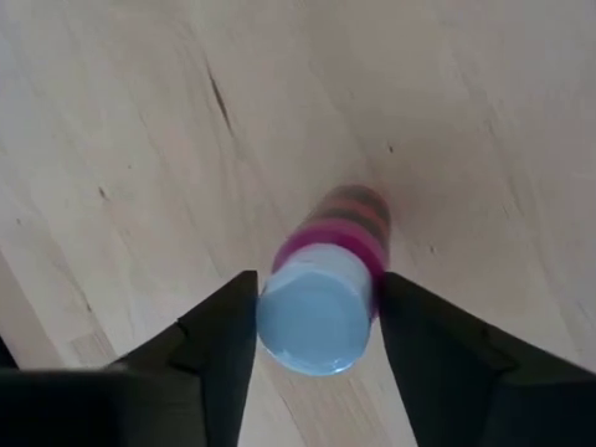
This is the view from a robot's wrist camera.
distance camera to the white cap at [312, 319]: 9 cm
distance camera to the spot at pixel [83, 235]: 23 cm
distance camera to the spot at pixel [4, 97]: 22 cm
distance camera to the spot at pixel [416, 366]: 8 cm
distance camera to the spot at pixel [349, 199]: 16 cm
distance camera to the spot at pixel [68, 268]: 24 cm
